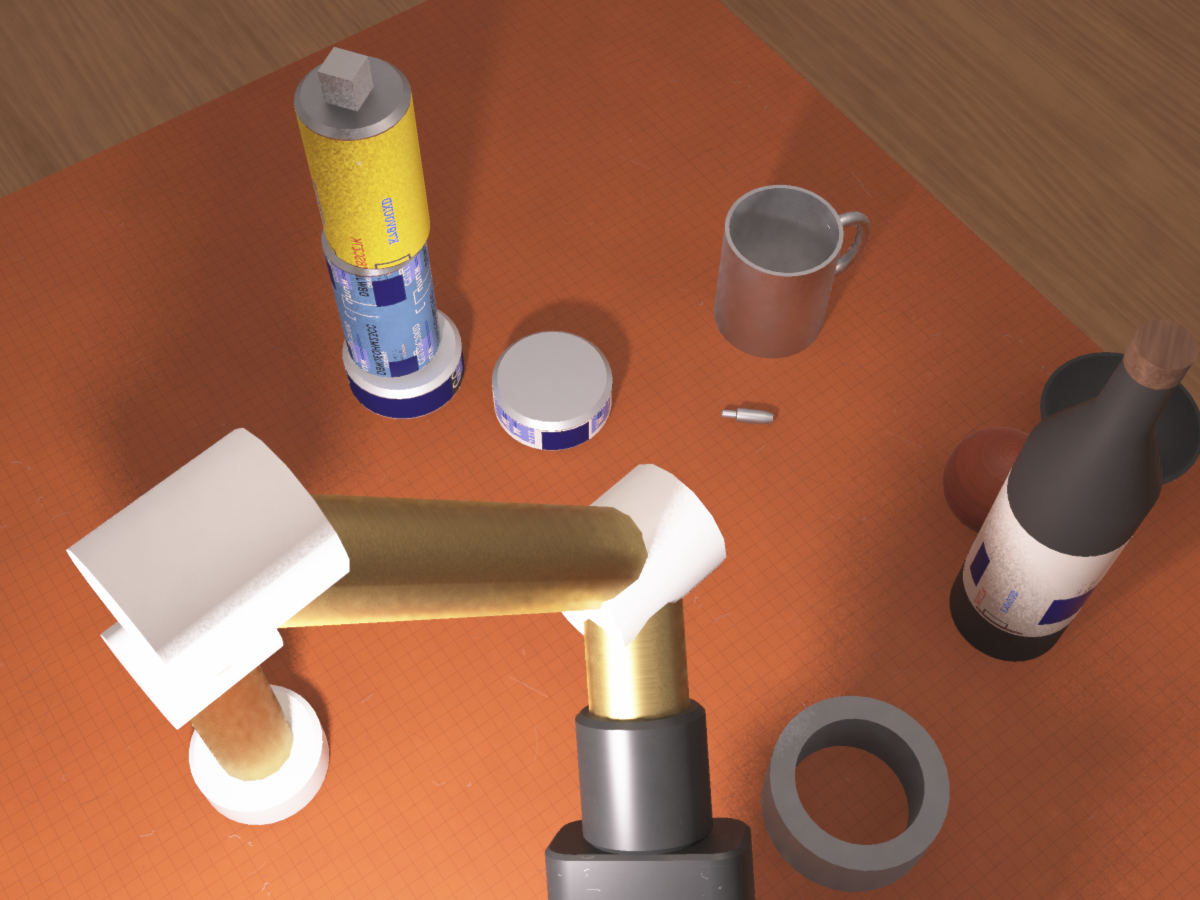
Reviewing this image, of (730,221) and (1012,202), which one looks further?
(1012,202)

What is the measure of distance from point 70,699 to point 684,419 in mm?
453

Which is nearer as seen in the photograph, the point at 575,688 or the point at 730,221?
the point at 575,688

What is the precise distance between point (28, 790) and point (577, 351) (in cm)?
45.7

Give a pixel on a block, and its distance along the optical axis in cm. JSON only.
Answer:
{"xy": [345, 79], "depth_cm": 76.4}

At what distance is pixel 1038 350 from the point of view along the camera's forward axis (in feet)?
3.43

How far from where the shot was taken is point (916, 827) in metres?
0.81

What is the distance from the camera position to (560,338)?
3.293ft

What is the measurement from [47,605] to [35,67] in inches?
63.05

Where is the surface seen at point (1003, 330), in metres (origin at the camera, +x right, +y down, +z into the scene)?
(0.303, -0.090, 1.054)

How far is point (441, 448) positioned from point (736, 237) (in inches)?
10.38

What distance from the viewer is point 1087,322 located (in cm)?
200.9

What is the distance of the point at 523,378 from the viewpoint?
98.5 cm

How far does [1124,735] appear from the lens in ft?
2.92

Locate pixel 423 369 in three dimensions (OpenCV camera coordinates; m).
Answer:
(-0.124, -0.057, 0.989)

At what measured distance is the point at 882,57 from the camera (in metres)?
2.28

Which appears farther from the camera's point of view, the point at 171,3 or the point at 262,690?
the point at 171,3

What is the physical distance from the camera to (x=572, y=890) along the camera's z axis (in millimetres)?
634
